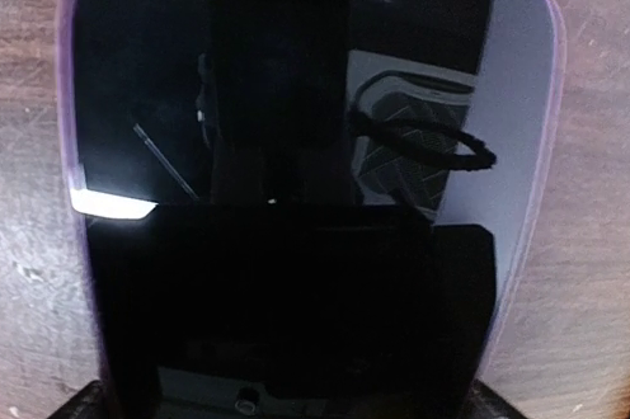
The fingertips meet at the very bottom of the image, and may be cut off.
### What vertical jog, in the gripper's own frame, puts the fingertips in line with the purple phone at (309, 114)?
Up by 6.6 cm

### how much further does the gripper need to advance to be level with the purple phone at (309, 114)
1.1 cm

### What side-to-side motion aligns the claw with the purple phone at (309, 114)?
Right by 0.4 cm

